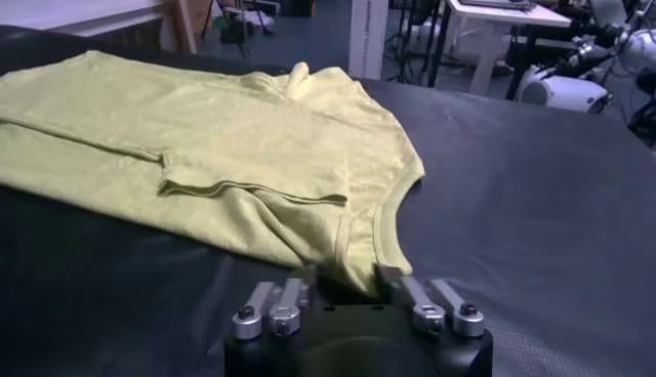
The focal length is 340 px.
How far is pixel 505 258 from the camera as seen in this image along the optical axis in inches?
10.61

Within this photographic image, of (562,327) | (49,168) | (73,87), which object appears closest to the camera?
(562,327)

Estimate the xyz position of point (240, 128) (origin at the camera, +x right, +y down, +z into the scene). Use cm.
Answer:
(-10.7, -7.9, 40.5)

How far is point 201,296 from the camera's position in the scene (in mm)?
228

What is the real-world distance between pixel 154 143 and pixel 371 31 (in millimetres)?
929

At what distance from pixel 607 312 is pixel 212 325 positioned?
0.887 feet

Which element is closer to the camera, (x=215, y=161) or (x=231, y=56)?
(x=215, y=161)

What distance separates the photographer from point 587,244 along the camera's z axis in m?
0.287

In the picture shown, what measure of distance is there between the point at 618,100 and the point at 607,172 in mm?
3080

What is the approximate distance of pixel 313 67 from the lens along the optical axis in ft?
10.240

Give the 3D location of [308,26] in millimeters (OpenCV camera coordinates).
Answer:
(-276, -2164, 4324)

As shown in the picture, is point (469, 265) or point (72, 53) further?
point (72, 53)

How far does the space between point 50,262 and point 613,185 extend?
1.714ft

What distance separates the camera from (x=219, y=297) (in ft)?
0.750

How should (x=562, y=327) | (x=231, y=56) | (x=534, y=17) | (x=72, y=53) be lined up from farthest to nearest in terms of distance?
(x=231, y=56)
(x=534, y=17)
(x=72, y=53)
(x=562, y=327)

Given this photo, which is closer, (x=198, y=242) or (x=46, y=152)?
(x=198, y=242)

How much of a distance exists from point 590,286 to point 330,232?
0.201m

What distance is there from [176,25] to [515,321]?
1.337m

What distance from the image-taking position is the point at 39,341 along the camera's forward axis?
0.199 metres

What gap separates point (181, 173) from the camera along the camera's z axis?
309 mm

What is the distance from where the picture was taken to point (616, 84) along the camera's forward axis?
8.827ft

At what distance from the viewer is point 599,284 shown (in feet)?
0.834

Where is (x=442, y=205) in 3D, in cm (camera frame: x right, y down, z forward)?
(10.6, 1.0, 31.7)
